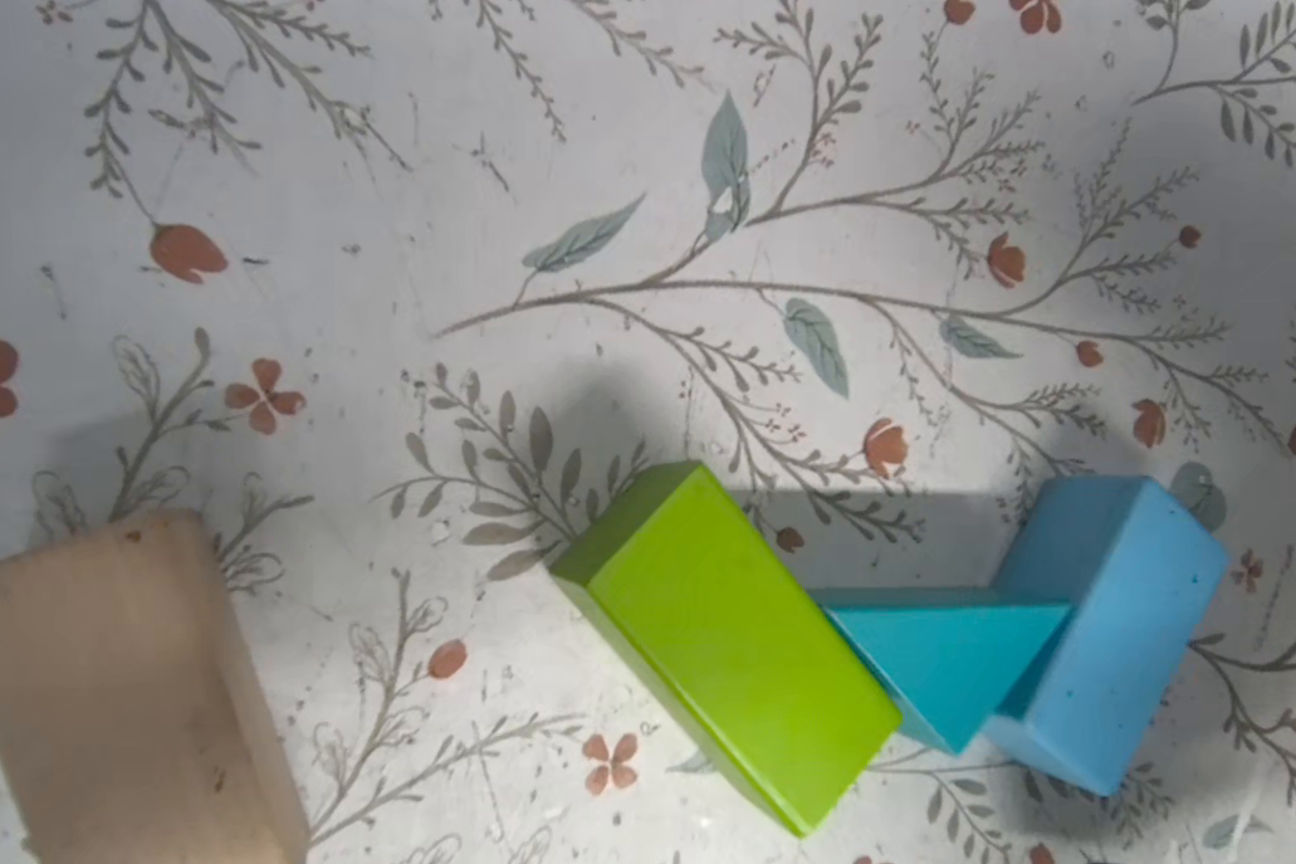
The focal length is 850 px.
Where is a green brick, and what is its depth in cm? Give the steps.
Location: (674, 574)
Edge pixels: (663, 706), (800, 587)
Span in pixels = sqrt((800 - 663)^2 + (706 - 587)^2) = 181 px
Physical span: about 3.1 cm
Distance = focal length * physical span / span in pixels = 850 * 3.1 / 181 = 14.6 cm
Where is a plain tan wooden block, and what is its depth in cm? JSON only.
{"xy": [112, 678], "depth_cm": 11.7}
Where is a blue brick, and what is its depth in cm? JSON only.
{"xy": [1109, 552], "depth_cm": 17.1}
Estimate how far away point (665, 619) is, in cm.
14.2
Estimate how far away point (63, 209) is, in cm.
13.9
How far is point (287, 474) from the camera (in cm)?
14.9
